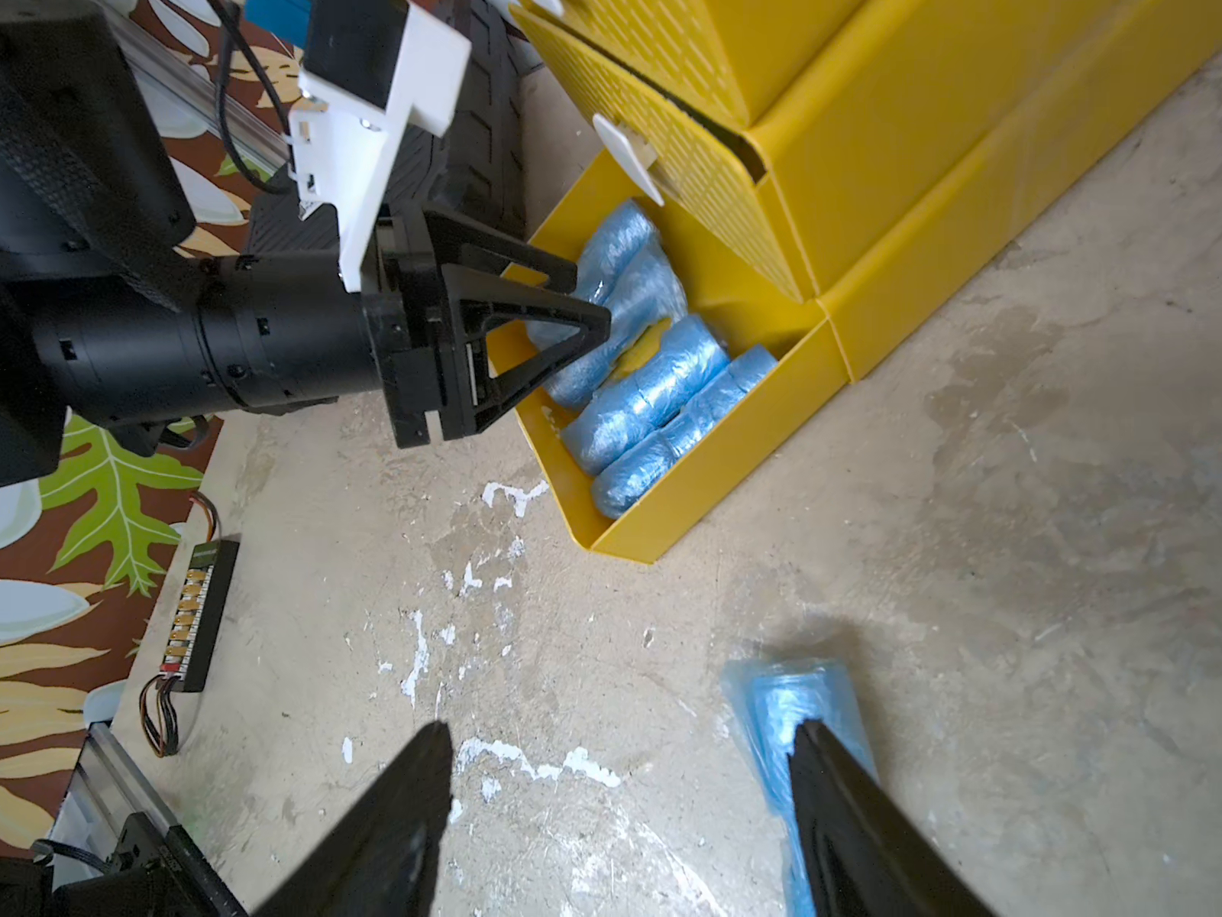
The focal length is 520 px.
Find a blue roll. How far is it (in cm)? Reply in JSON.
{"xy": [633, 406], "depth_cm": 27.4}
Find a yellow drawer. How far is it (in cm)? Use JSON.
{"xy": [725, 52], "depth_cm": 10.7}
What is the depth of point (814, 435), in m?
0.254
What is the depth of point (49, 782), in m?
0.590
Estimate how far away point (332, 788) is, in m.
0.367
